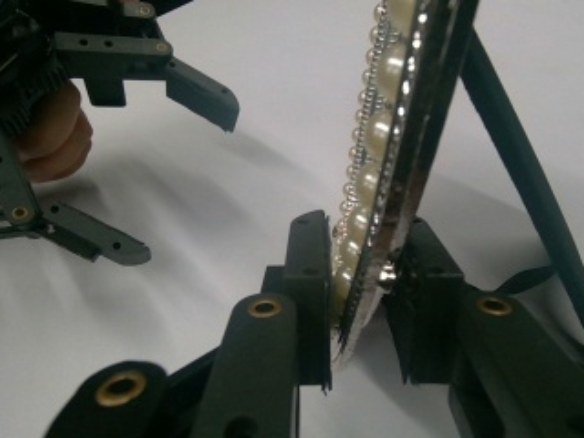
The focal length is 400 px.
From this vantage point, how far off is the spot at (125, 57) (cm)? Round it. 19 cm
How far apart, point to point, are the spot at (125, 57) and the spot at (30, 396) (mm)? 156 mm
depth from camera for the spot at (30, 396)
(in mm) 178 mm
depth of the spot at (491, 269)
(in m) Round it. 0.16 m
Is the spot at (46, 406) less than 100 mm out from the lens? nope
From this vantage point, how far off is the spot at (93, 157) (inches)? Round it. 12 in
